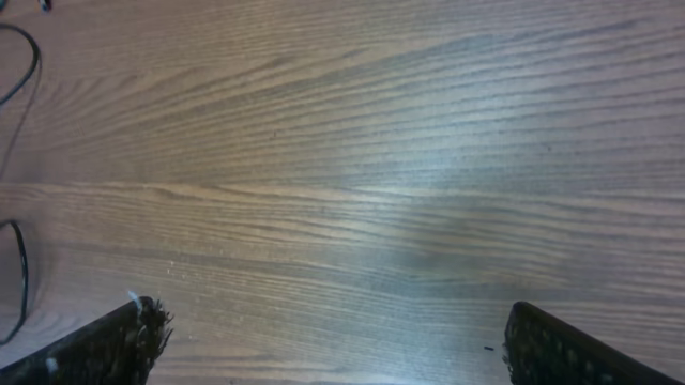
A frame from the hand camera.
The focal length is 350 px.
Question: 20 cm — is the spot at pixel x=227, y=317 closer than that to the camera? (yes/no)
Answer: No

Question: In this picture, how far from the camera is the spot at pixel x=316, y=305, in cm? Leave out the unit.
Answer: 32.3

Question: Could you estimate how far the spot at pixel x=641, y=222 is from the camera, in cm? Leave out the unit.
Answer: 24.5

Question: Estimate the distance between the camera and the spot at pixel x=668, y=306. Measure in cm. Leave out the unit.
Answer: 24.2

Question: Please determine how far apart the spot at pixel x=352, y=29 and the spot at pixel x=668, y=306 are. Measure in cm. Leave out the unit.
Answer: 31.9

